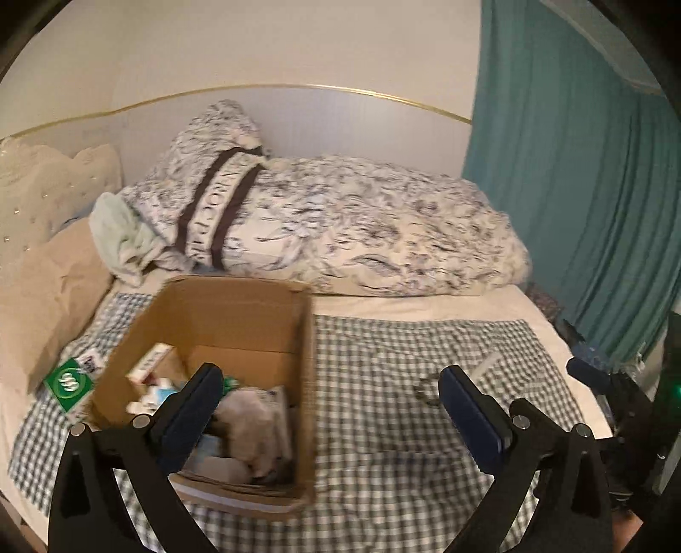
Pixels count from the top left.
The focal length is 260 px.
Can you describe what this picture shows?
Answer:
Robot gripper fingers reach over a bed where an open cardboard box of assorted items sits on a cloth, with bedding piled behind it and a teal curtain to the right.
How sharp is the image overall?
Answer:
Somewhat soft and grainy
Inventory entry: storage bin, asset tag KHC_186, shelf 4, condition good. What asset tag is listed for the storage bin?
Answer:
The storage bin's asset tag is KHC_186.
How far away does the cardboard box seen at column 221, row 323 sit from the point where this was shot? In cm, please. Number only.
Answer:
39.8
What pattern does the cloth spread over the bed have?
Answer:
It has a dark and white checked pattern.
